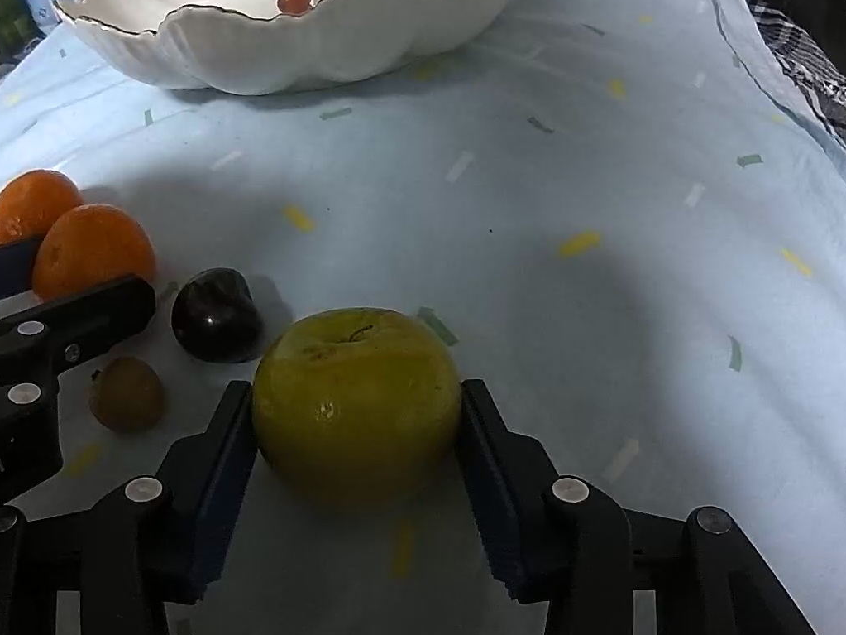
Q1. Which of the yellow-green round fruit at pixel (355, 396) or the orange at pixel (97, 242) could a straight wire from the camera reach only using the longer length?
A1. the orange

Q2. Should the camera swing left or right to carry the orange at pixel (97, 242) away from the centre of the view?
A2. right

Q3. In image coordinates where y increases downward, which object has the smaller y value: the orange at pixel (97, 242) or the yellow-green round fruit at pixel (355, 396)?
A3. the orange

Q4. With only leftward moves allowed in the camera's view, which of the orange at pixel (97, 242) or the yellow-green round fruit at pixel (355, 396) should be moved to close the gap between them?
A4. the yellow-green round fruit

Q5. If you stood where the camera is, facing the same way, which way, right or left, would you turn your head to look straight at the light blue cloth at pixel (639, 235)?
A5. right

